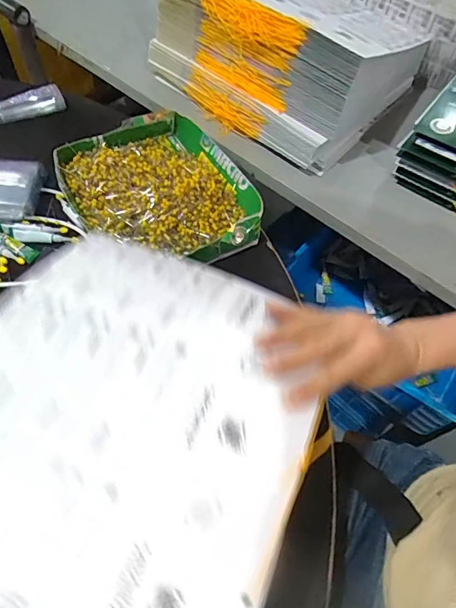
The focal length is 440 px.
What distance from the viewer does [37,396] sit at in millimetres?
329

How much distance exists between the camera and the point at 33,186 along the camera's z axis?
1.939ft

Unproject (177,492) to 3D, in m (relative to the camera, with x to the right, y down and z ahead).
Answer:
(-0.035, 0.131, 0.303)

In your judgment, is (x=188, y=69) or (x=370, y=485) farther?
(x=188, y=69)

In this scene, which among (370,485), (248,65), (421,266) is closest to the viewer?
(370,485)

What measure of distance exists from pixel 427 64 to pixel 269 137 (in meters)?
0.353

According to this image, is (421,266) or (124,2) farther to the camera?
(124,2)

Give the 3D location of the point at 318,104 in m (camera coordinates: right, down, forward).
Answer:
(0.125, -0.277, 0.602)

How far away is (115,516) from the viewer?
29.3 cm

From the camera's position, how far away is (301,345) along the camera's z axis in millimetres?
346

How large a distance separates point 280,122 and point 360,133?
0.509 feet

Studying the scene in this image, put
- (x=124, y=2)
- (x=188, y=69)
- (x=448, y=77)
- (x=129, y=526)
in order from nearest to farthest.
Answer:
(x=129, y=526) < (x=188, y=69) < (x=448, y=77) < (x=124, y=2)

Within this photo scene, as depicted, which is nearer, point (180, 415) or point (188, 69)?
point (180, 415)

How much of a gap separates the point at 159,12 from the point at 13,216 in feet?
1.361

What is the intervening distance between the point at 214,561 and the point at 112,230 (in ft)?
1.346

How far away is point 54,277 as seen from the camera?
39.5 cm

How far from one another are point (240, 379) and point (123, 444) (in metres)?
0.098

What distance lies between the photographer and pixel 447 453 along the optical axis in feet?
4.227

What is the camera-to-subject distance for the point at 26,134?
2.366ft

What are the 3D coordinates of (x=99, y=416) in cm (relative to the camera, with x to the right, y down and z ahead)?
(-9.5, 8.3, 32.1)

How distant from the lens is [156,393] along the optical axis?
33.1 centimetres

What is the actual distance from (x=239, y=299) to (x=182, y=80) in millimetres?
485

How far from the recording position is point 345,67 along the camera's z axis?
547 millimetres
